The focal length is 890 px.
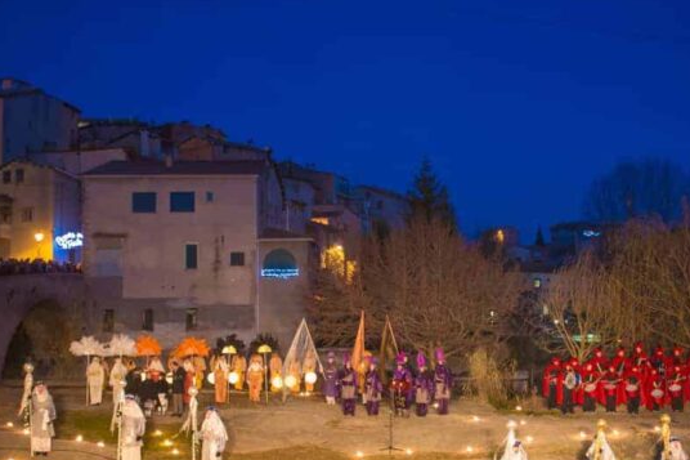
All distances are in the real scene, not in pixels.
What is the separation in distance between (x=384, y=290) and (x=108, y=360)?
13148mm

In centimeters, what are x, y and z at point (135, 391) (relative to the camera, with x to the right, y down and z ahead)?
(-568, 440, 2459)

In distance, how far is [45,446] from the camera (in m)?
19.8

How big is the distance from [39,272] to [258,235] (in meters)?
10.6

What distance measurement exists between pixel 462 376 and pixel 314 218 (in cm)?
2834

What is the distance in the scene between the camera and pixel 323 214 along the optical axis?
6148 centimetres

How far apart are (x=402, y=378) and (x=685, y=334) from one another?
13.0 metres

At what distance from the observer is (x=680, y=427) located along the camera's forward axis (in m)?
22.4

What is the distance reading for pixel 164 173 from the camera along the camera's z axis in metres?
46.9

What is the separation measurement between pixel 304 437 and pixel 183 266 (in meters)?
25.4

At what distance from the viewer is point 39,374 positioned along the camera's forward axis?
132 ft

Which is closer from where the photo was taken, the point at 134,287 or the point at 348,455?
the point at 348,455

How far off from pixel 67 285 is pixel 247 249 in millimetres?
8880

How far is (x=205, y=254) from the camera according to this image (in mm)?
46366

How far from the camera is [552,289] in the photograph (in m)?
34.8

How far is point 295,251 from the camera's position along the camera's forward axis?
1819 inches

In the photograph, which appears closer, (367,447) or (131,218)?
(367,447)

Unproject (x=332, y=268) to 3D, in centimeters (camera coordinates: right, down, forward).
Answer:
(-59, 195, 4473)

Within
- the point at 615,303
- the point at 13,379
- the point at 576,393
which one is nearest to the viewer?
the point at 576,393

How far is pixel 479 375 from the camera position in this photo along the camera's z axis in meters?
28.5

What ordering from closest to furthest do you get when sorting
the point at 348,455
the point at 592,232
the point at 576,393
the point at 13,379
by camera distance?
the point at 348,455, the point at 576,393, the point at 13,379, the point at 592,232

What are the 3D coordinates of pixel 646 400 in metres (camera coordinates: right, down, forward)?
(8.53, 4.80, 24.53)

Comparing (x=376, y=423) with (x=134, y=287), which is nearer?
(x=376, y=423)
